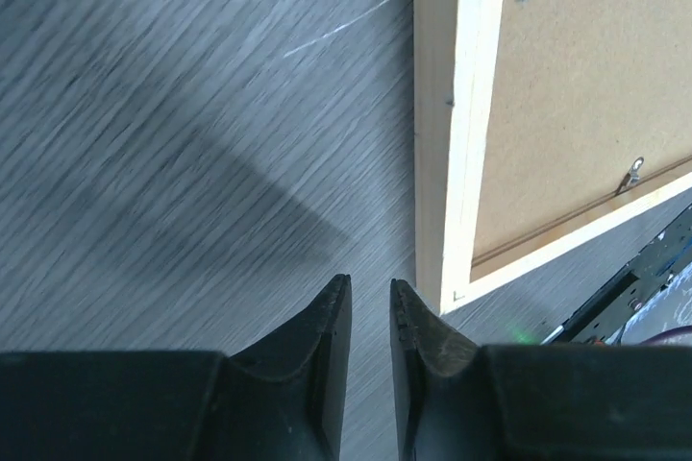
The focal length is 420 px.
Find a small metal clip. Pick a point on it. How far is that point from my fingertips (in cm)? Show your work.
Where the fingertips would meet: pixel (368, 283), depth ~ 14.9 cm
Small metal clip: pixel (631, 177), depth ~ 23.3 cm
Forward = object depth - fingertip depth = 23.3 - 14.9 = 8.4 cm
Right of the fingertips ~ 14.8 cm
Down from the fingertips ~ -5.0 cm
Distance = sqrt(forward**2 + right**2 + down**2) = sqrt(8.4**2 + 14.8**2 + (-5.0)**2) = 17.7 cm
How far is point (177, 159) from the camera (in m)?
0.112
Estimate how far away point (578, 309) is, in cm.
32.3
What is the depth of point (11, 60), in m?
0.084
